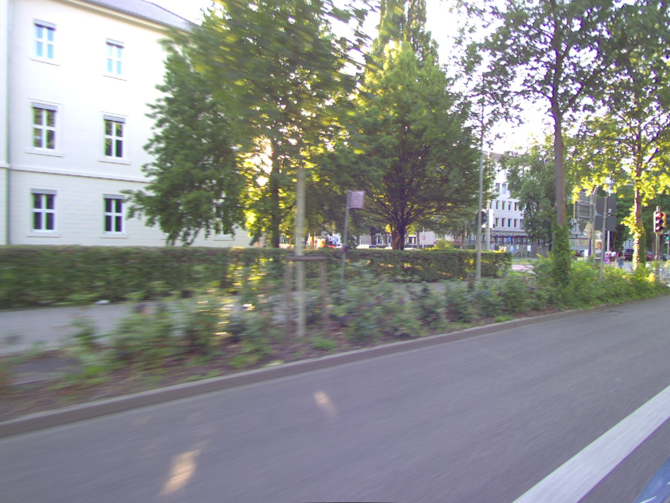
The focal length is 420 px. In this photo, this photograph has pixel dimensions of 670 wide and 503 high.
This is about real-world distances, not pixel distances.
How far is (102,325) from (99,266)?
115 inches

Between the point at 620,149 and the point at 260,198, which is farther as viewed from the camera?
the point at 620,149

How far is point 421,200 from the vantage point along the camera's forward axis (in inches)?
738

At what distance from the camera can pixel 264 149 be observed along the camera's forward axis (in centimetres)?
635

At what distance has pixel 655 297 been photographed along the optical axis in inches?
507

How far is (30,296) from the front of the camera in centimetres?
894

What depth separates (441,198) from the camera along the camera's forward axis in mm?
17815

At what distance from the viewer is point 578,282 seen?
11157mm

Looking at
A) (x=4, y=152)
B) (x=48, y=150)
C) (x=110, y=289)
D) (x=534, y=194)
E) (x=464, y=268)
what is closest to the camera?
(x=110, y=289)

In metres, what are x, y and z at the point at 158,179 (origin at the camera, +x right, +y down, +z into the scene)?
(-6.26, -2.46, 15.08)

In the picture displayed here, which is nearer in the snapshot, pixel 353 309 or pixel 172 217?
pixel 353 309

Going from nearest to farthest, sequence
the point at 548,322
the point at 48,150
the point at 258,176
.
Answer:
the point at 548,322
the point at 258,176
the point at 48,150

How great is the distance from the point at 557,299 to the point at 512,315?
2463 millimetres

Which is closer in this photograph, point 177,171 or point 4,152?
point 177,171

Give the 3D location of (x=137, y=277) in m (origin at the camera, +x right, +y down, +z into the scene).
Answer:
(-4.60, 0.59, 9.94)

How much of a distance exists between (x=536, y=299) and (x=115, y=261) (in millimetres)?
9671

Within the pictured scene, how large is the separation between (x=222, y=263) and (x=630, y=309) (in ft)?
34.8

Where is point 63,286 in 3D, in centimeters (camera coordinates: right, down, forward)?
(-578, 71, 910)

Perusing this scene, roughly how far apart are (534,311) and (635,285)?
6289 millimetres

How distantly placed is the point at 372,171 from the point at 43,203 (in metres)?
22.4

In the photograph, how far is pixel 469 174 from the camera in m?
19.3

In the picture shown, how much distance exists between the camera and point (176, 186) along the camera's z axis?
47.0 feet

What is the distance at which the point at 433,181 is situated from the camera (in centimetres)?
1849
